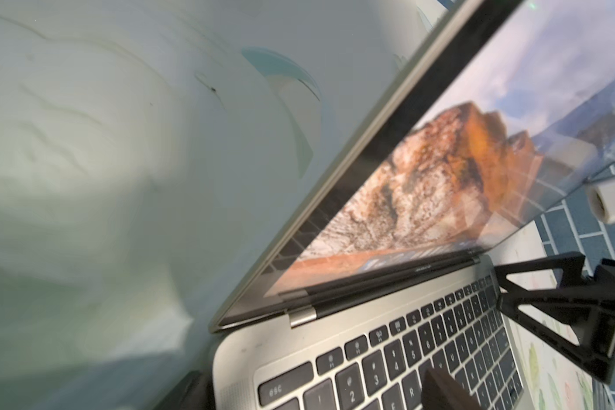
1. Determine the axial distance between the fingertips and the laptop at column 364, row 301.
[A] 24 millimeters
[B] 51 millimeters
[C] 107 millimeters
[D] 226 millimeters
[B] 51 millimeters
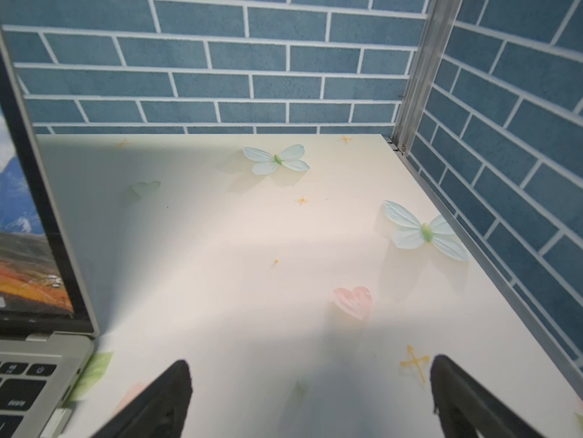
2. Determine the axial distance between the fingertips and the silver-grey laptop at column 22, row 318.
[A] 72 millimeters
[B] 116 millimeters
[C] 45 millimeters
[A] 72 millimeters
